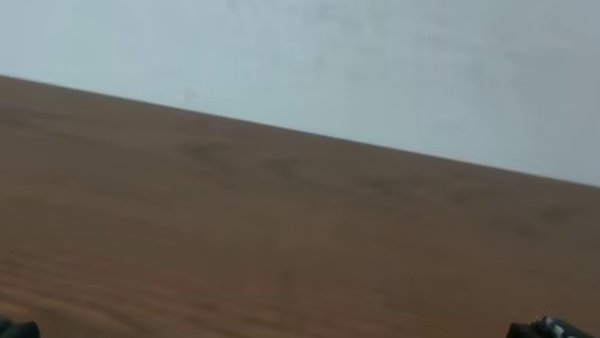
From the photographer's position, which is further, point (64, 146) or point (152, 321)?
point (64, 146)

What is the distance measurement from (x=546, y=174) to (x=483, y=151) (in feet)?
0.318

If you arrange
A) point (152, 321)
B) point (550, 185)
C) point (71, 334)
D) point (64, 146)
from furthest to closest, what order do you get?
point (550, 185), point (64, 146), point (152, 321), point (71, 334)

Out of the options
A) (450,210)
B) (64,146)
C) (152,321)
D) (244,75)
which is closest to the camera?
(152,321)

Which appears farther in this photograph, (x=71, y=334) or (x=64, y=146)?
(x=64, y=146)

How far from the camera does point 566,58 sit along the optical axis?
61.0cm

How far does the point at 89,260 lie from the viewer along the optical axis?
0.357 m

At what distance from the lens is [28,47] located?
575 mm

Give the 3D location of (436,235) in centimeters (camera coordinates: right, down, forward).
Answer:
(13.1, 6.4, 49.6)

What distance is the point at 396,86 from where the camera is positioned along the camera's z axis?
24.31 inches

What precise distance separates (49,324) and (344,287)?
0.210 m

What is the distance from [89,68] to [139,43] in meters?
0.070

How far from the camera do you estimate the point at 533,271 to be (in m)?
0.479

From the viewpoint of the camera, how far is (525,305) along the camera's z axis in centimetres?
43.1

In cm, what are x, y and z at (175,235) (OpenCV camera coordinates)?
(-10.0, 5.3, 40.5)

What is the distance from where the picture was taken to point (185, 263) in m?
0.377

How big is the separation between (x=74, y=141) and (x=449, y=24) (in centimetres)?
42.7

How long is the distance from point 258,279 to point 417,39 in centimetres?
35.3

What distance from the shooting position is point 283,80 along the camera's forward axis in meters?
0.608

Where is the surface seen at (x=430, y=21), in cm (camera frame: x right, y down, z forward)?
(14.7, -16.7, 58.2)

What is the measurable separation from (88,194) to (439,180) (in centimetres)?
38.8

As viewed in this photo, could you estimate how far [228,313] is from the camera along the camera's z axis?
13.58 inches

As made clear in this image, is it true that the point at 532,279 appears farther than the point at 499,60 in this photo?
No
